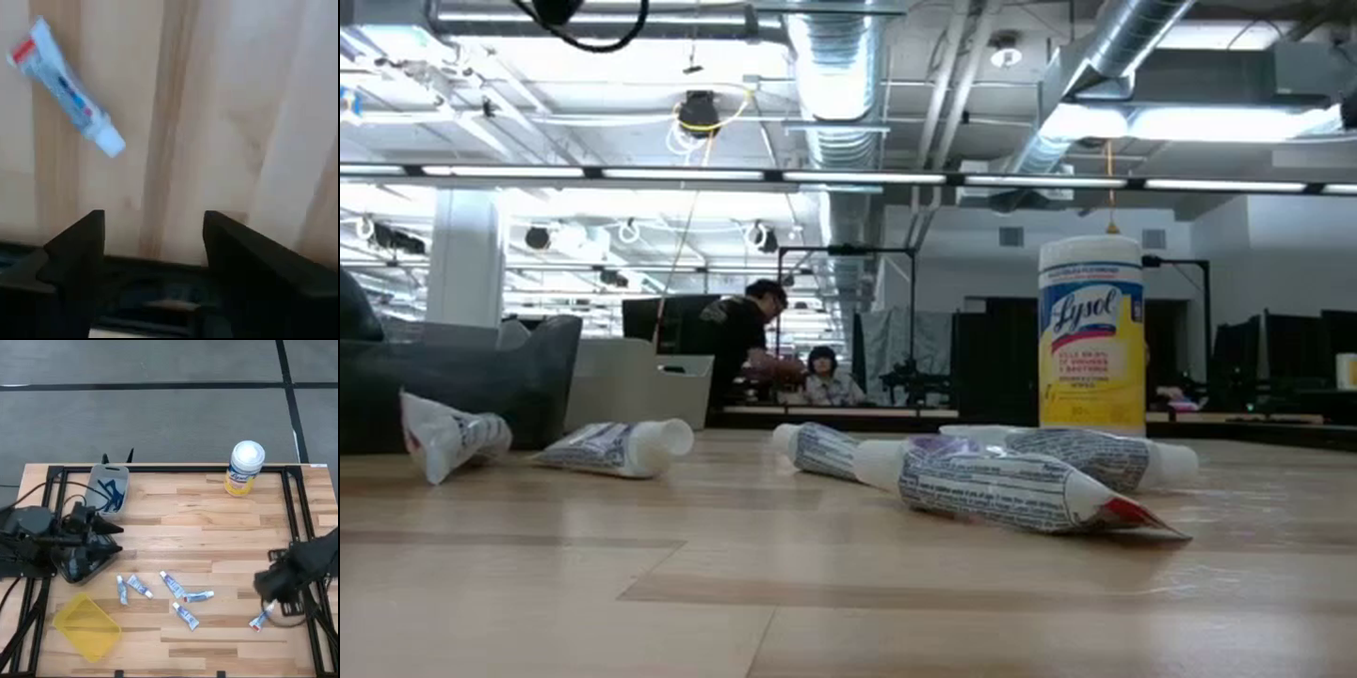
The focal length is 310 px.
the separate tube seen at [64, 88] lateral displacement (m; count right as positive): -0.052
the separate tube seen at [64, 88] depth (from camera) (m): 0.204
